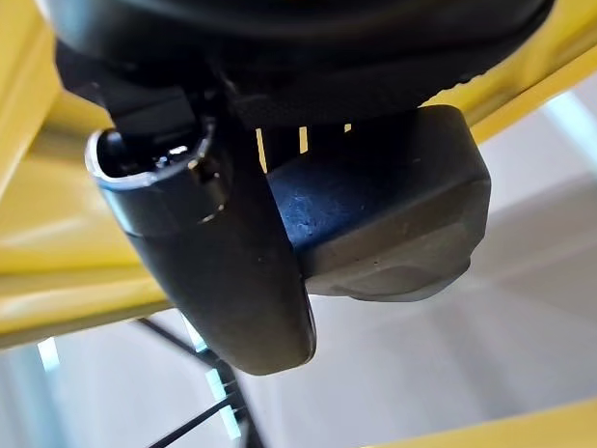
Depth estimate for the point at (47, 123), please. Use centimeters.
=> 12.7
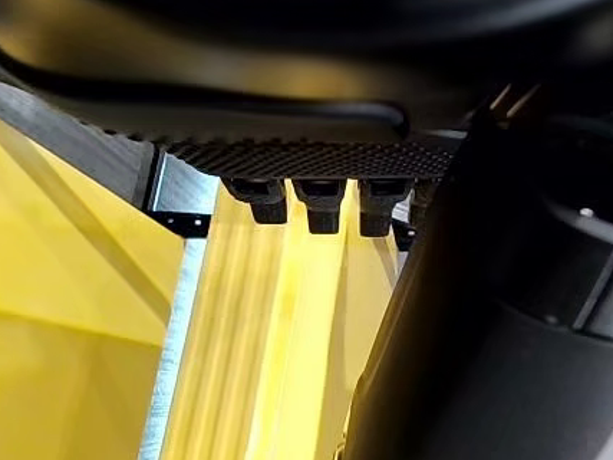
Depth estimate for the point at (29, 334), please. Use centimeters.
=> 50.4
